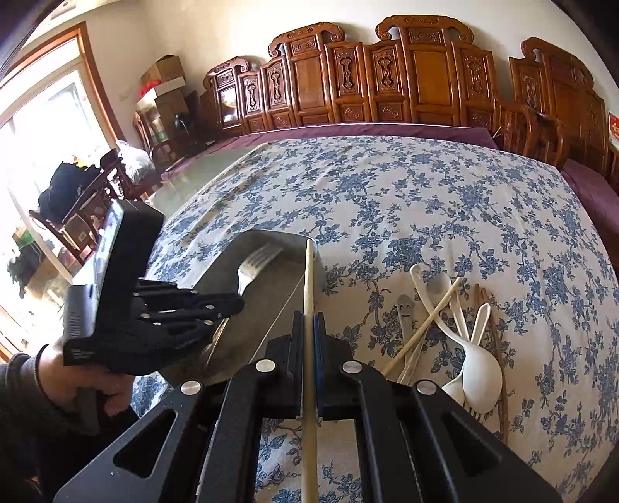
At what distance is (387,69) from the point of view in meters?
0.885

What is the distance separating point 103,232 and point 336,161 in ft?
1.631

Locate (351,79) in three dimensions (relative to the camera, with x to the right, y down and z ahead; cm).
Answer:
(23.5, -99.4, 100.9)

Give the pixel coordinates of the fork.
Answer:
(252,265)

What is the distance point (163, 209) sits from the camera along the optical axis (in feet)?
2.012

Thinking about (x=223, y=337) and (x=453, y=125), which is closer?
(x=223, y=337)

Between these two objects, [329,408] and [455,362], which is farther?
[455,362]

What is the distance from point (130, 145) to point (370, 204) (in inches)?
88.52

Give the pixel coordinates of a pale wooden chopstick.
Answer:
[308,279]

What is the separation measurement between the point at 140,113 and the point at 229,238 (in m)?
1.953

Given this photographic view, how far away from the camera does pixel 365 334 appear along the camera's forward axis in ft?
0.736

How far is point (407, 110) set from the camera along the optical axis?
0.970m

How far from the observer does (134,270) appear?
11.2cm

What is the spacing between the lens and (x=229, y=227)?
16.72 inches

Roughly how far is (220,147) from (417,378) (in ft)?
5.632

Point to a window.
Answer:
(43, 128)

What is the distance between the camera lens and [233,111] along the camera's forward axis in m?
1.486

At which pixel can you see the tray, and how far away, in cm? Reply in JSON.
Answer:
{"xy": [232, 329], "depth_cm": 26.4}

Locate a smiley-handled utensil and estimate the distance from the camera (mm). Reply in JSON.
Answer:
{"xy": [404, 310], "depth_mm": 231}

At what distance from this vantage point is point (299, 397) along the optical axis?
6.9cm

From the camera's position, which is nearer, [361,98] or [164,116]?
[361,98]

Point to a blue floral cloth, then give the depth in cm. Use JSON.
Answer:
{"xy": [426, 201], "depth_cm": 33.9}

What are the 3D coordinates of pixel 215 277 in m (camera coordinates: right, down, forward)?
(-0.113, 0.020, 0.276)
